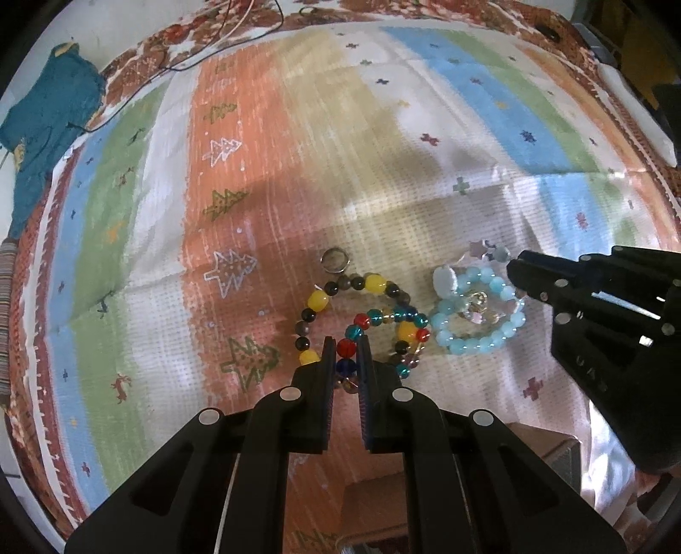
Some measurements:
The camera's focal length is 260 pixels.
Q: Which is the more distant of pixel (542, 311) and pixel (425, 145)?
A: Pixel (425, 145) is further.
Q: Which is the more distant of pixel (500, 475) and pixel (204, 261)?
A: Pixel (204, 261) is further.
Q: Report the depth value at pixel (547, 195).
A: About 18.6 cm.
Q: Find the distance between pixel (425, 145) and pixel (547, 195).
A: 12.9 cm or so.
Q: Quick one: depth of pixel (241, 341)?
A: It's roughly 16.5 cm from the lens.
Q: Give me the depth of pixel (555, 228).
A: Depth: 17.9 cm.
